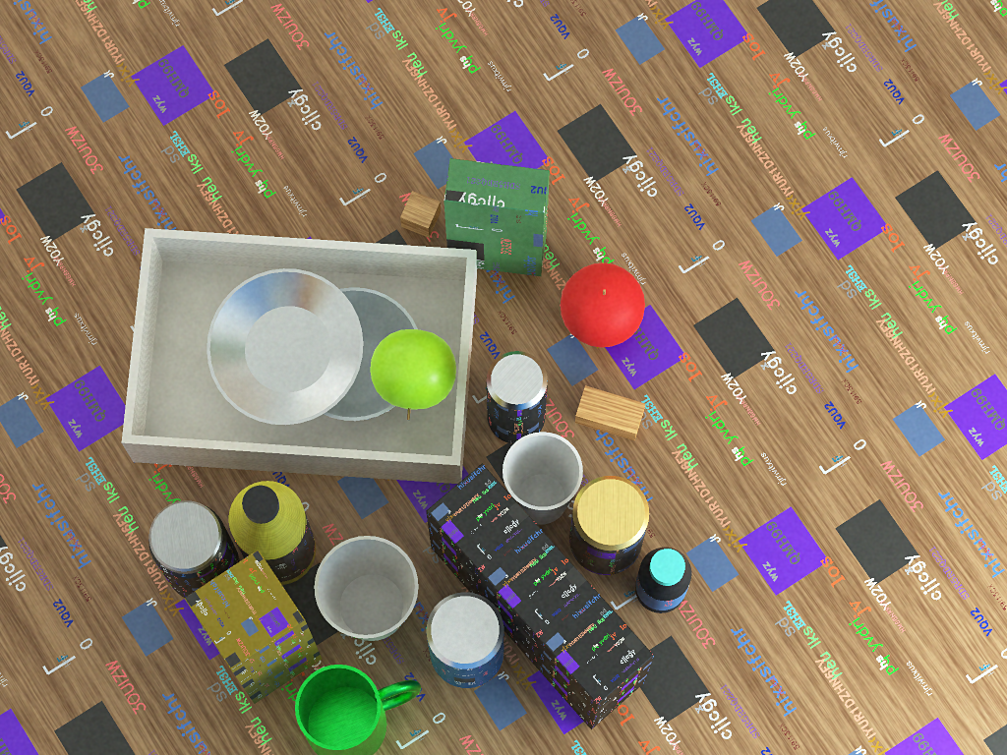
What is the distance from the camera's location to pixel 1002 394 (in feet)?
7.789

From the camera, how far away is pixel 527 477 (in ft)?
7.699

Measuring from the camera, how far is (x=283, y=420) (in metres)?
2.302

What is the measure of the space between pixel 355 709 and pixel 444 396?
28.9cm

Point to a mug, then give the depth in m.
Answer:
[347,710], 2.295 m

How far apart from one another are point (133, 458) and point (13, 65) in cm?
40.9

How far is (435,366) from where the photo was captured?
226.0 cm

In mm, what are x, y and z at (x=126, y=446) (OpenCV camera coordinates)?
(-335, 62, 2299)

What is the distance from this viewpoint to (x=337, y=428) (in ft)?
7.753

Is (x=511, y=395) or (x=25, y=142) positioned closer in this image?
(x=511, y=395)

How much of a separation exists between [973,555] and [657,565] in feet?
1.022

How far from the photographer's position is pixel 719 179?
2.428 meters

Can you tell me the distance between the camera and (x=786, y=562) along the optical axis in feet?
7.656

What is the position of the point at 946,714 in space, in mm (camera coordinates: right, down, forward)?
(394, 299, 2298)

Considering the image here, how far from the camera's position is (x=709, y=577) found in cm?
233.0

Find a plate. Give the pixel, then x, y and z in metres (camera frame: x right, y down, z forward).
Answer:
(284,346), at (-0.197, -0.028, 2.328)

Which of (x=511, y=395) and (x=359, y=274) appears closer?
(x=511, y=395)

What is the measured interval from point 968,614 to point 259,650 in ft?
2.142
